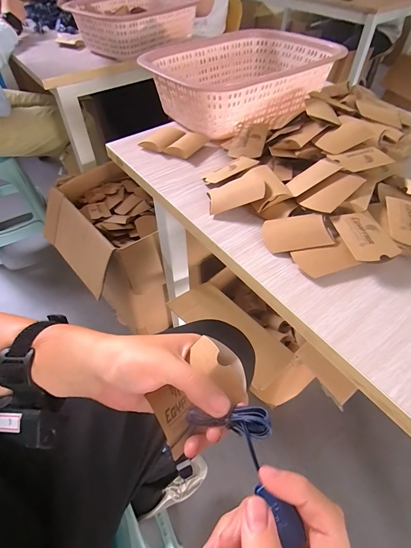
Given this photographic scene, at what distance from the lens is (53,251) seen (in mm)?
1439

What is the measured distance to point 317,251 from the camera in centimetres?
39.1

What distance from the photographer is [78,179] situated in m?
0.997

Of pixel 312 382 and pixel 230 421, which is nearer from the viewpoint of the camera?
pixel 230 421

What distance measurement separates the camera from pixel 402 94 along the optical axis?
1.909 metres

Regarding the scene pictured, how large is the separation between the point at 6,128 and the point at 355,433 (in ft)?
5.180

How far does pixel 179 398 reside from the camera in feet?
0.779

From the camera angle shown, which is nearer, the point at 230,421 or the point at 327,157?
the point at 230,421

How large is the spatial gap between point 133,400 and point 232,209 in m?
0.287

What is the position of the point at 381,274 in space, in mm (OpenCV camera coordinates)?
(215, 0, 380)

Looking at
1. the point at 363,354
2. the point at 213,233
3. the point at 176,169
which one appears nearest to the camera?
the point at 363,354

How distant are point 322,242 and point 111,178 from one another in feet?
2.789

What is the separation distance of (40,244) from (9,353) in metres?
1.311

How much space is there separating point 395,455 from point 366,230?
2.564 ft

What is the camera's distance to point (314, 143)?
0.478 m

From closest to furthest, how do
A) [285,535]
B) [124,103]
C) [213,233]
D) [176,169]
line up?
[285,535]
[213,233]
[176,169]
[124,103]

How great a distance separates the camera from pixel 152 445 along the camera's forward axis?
40.9cm

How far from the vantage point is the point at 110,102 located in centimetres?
101.9

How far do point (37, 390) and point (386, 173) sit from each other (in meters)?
0.542

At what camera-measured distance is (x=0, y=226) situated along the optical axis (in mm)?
1577

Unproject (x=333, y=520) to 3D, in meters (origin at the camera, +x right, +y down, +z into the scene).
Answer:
(0.068, 0.131, 0.165)

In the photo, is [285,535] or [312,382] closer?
[285,535]

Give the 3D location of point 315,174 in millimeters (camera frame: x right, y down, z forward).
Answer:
(159, -145, 451)
